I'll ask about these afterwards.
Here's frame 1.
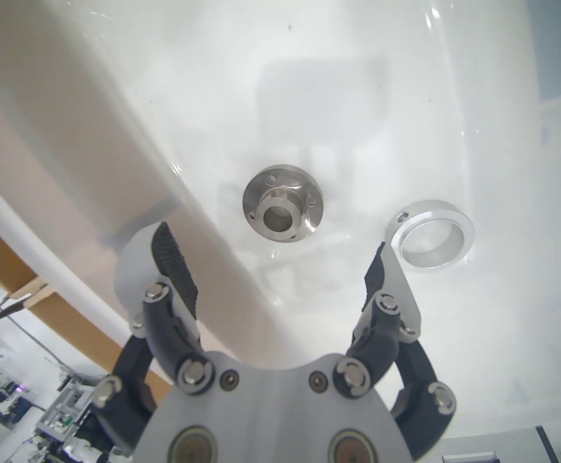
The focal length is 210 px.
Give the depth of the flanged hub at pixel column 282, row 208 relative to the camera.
about 13.7 cm
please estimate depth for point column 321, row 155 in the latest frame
about 13.0 cm
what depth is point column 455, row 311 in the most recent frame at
about 17.1 cm
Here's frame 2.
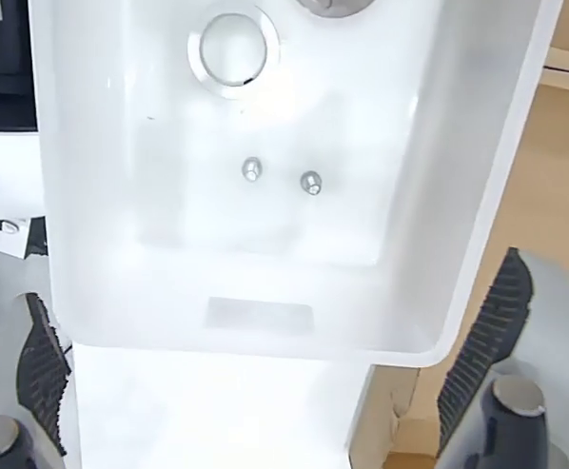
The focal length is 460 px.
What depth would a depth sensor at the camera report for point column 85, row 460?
about 37.9 cm
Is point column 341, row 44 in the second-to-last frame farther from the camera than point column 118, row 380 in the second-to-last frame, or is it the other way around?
point column 341, row 44 in the second-to-last frame
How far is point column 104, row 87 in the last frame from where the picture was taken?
about 26.6 cm
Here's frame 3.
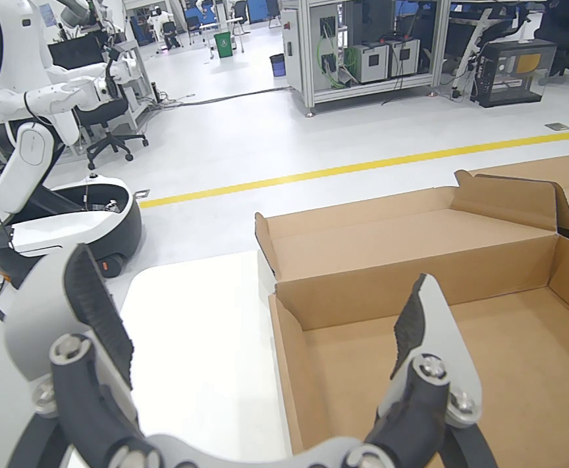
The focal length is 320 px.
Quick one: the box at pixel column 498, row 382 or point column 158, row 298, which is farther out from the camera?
point column 158, row 298
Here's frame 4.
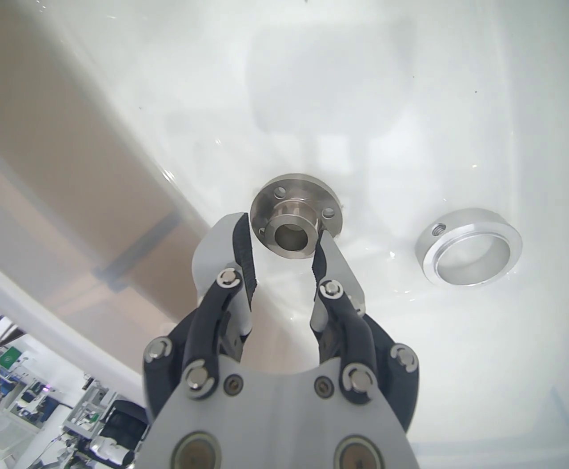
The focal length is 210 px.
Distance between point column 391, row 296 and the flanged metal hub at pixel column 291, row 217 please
about 10.1 cm
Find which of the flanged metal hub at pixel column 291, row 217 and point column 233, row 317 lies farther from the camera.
the flanged metal hub at pixel column 291, row 217
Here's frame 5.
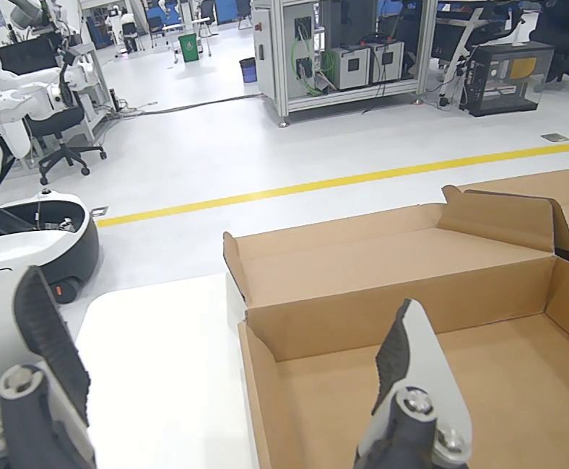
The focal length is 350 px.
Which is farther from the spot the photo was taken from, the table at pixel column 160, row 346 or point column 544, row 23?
point column 544, row 23
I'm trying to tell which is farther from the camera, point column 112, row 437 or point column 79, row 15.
point column 79, row 15
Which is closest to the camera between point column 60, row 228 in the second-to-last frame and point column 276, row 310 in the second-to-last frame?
point column 60, row 228 in the second-to-last frame
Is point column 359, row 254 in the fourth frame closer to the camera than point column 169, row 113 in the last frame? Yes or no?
yes
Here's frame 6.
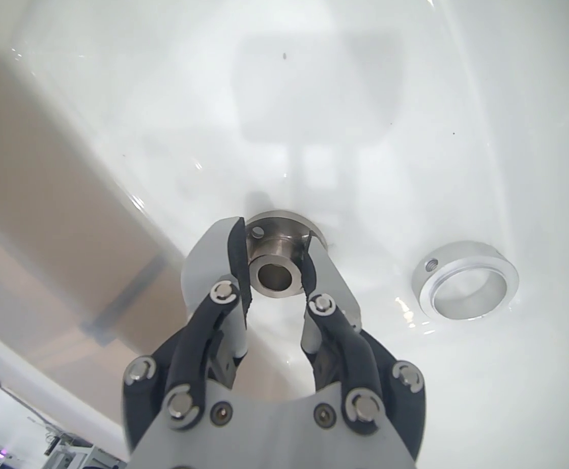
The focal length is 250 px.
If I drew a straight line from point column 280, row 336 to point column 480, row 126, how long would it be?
about 17.4 cm
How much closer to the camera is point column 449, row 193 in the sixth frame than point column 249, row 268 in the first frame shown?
6.9 cm
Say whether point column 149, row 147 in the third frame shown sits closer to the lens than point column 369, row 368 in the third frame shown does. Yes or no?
no
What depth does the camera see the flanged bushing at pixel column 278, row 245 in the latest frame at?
about 13.1 cm
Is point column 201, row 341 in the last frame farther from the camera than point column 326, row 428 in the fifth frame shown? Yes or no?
no
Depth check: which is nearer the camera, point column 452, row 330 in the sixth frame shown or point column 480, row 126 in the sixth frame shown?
point column 480, row 126 in the sixth frame shown
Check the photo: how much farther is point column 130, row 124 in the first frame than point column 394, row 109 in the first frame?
about 2.6 cm
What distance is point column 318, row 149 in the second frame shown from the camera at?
about 28.6 cm
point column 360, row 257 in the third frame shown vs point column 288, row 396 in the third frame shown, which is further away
point column 360, row 257 in the third frame shown
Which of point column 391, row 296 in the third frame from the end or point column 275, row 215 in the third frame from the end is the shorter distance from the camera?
point column 275, row 215 in the third frame from the end
